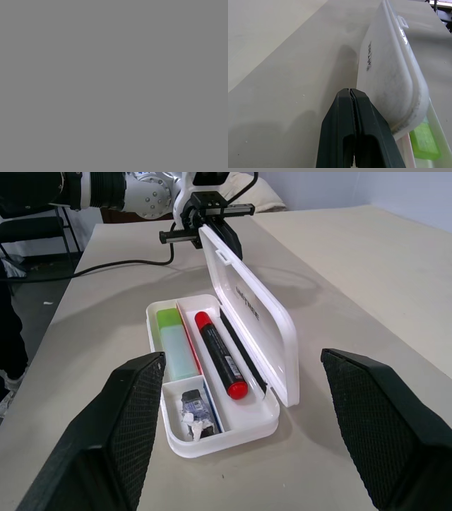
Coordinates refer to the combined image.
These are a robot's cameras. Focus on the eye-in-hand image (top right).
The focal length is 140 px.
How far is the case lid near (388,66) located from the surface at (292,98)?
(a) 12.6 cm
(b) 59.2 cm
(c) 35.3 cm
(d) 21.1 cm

a

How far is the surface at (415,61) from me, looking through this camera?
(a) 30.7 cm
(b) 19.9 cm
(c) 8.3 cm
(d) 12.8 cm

c

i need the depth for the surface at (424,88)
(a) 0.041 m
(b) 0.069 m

b

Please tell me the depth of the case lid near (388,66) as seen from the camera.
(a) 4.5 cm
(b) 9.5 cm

b

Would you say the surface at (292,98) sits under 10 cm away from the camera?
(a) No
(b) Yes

a

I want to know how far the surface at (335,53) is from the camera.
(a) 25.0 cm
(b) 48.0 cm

a

